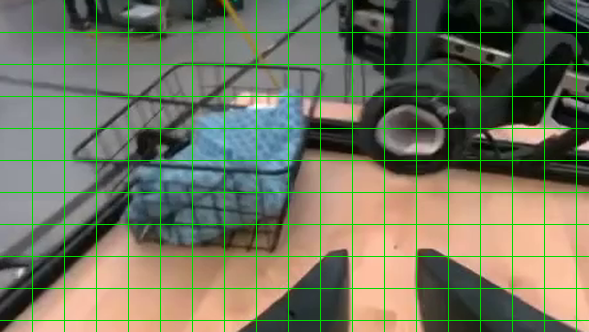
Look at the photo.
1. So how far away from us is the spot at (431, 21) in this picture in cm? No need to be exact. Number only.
24
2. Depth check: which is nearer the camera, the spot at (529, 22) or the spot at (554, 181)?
spot at (529, 22)
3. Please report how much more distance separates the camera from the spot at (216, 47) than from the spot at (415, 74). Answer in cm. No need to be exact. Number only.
364
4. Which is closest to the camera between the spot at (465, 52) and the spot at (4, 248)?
spot at (465, 52)
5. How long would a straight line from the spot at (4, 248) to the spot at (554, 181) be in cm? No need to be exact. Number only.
198
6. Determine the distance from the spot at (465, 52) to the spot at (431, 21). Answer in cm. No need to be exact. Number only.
3
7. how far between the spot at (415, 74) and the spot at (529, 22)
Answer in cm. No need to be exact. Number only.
13
